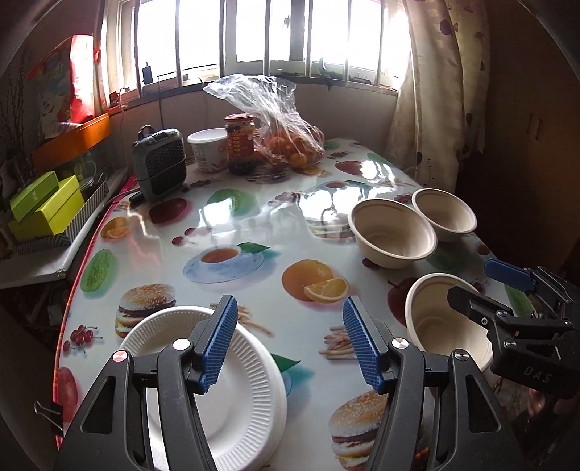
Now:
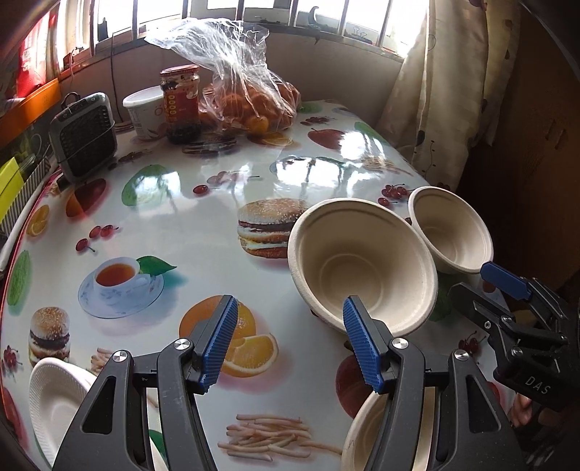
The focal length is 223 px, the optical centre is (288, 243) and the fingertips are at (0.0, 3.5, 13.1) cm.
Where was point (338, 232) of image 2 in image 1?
[371, 219]
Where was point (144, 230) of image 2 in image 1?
[235, 228]
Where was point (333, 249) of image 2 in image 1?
[369, 231]
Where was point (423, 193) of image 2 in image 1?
[423, 192]
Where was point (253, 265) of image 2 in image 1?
[323, 242]
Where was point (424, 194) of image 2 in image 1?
[423, 193]
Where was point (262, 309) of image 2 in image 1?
[335, 265]
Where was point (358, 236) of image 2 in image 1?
[384, 221]
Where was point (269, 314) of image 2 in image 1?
[340, 267]
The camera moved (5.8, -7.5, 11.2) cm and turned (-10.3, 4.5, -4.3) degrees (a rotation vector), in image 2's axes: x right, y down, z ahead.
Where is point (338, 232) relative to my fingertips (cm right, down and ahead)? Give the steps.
Match in image 1: (371, 219)
Lens distortion: small
Corrected for the turn = (371, 219) rotated by (10.3, -4.5, 4.3) degrees = (357, 184)
Shift in y = 184 - 232 = -48 px
Pixels from centre = 184 - 243 = -59 px
Depth = (focal length * move down - pixels from centre * move ahead) / shift = (223 * (-7.5) - (-59) * 11.2) / (-48) = (-1672.5 - (-660.8)) / (-48) = -1011.7 / (-48) = 21.1 cm
Right of the camera = (x - centre x) * depth / focal length = (338 - 288) * 21.1 / 223 = 4.7 cm
Down from the camera = (y - centre y) * depth / focal length = (232 - 243) * 21.1 / 223 = -1.0 cm
Offset = (right, down, depth) - fingertips = (4.7, -1.0, 21.1) - (0.0, 3.5, 13.1) = (4.7, -4.5, 8.0) cm
Between the fingers? no
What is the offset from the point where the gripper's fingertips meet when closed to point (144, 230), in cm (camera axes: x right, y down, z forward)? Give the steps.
Match in image 1: (235, 228)
Lens distortion: too large to triangulate
Estimated depth: about 20.9 cm
Right of the camera: about -16.0 cm
Down from the camera: about -1.4 cm
Offset = (right, down, depth) - fingertips = (-16.0, -1.4, 20.9) - (0.0, 3.5, 13.1) = (-16.0, -4.9, 7.8) cm
Between the fingers? no
